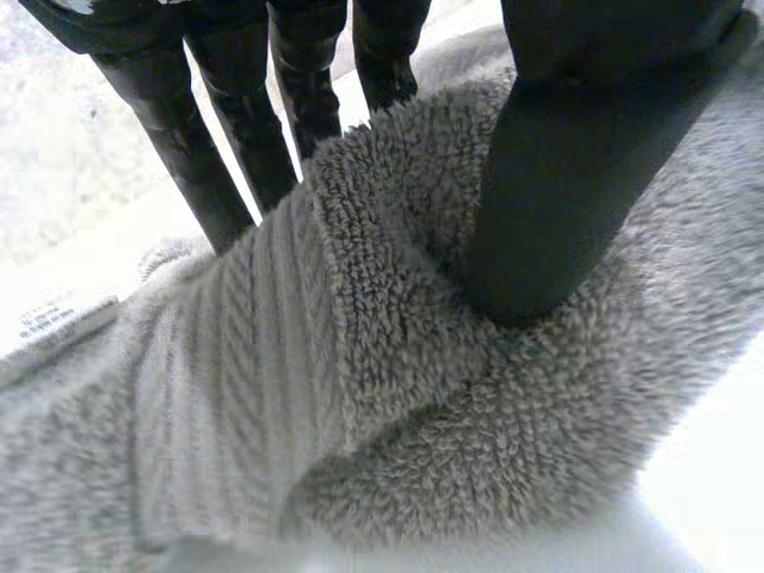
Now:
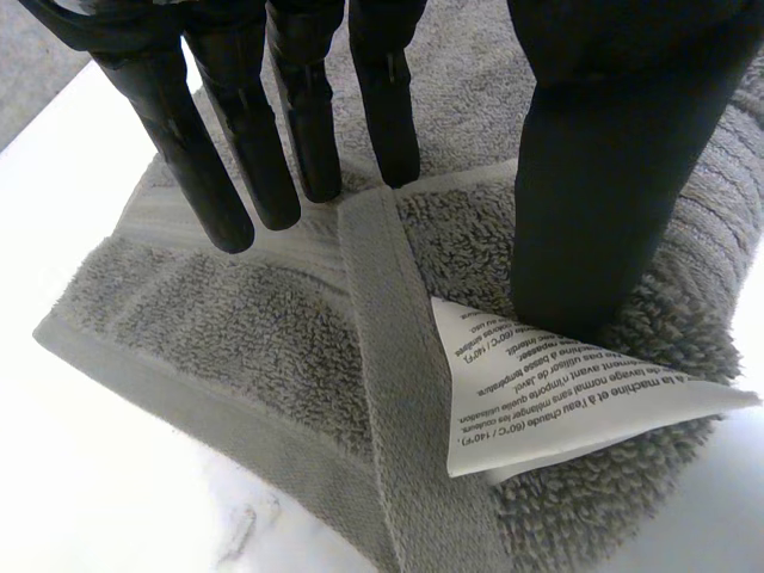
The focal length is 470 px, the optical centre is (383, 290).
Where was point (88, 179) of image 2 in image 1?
[114, 281]
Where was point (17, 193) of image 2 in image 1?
[55, 280]
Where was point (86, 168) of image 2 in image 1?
[117, 271]
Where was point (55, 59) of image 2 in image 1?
[144, 170]
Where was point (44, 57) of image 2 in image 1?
[135, 168]
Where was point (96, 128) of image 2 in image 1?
[145, 235]
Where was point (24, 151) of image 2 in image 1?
[84, 241]
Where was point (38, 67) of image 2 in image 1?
[128, 174]
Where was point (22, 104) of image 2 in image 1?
[102, 202]
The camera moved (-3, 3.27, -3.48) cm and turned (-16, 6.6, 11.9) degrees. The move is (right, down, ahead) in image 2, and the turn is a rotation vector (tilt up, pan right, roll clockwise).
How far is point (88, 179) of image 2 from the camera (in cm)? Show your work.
In image 1: (114, 281)
Lens distortion: small
With the camera's turn undone = (114, 281) rotated by (16, -6.6, -11.9) degrees = (17, 210)
Parallax in x = 17 - 88 = -71 px
Pixels from centre = 17 - 383 = -366 px
Depth = (focal length · move right - pixels from centre · move ahead) / parallax = (470 · (-3) - (-366) · (-3.48)) / (-71) = (-1410 - 1273.68) / (-71) = -2683.68 / (-71) = 37.8 cm
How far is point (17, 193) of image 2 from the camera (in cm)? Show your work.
In image 1: (55, 280)
Lens distortion: small
With the camera's turn undone = (55, 280) rotated by (16, -6.6, -11.9) degrees = (-52, 222)
Parallax in x = -52 - 17 = -69 px
Pixels from centre = -52 - 383 = -435 px
Depth = (focal length · move right - pixels from centre · move ahead) / parallax = (470 · (-3) - (-435) · (-3.48)) / (-69) = (-1410 - 1513.8) / (-69) = -2923.8 / (-69) = 42.4 cm
